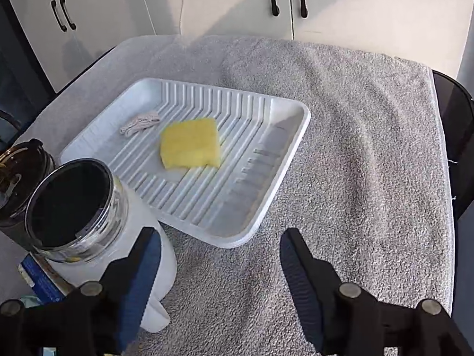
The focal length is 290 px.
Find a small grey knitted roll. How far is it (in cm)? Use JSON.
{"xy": [140, 122], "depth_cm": 38.3}
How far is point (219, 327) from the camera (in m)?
0.208
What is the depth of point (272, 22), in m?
0.579
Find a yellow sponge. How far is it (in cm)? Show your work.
Pixel: (191, 145)
Endpoints: (159, 145), (220, 142)
Size in the image = √((220 − 159)² + (145 − 142)²) = 61 px
Actual size ≈ 7.1 cm
Depth = focal length × actual size ÷ size in the image = 290 × 7.1 ÷ 61 = 33.8 cm
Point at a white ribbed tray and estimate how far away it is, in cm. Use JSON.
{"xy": [218, 196], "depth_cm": 29.5}
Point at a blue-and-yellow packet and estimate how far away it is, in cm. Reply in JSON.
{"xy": [40, 278], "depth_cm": 20.4}
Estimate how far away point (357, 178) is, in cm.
27.3
